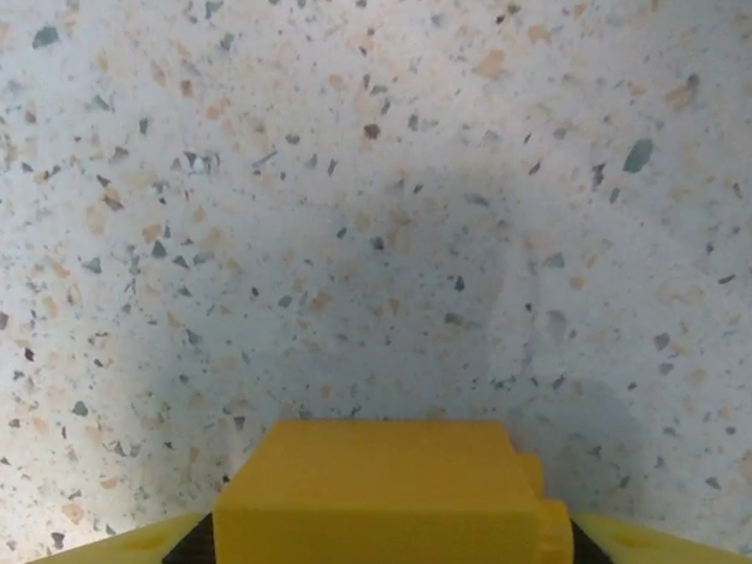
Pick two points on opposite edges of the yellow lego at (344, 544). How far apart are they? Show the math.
Physical size ≈ 4.3 cm
Opposite edges: (216, 544), (570, 544)
Apparent size = 570 - 216 = 354 px
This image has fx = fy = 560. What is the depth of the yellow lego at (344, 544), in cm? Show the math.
Depth = focal length * physical size / apparent size = 560 * 4.3 / 354 = 6.8 cm
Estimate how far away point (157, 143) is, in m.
0.089
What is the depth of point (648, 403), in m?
0.091
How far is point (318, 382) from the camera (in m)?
0.094
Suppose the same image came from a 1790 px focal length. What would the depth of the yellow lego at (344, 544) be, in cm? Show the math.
Depth = focal length * physical size / apparent size = 1790 * 4.3 / 354 = 21.7 cm
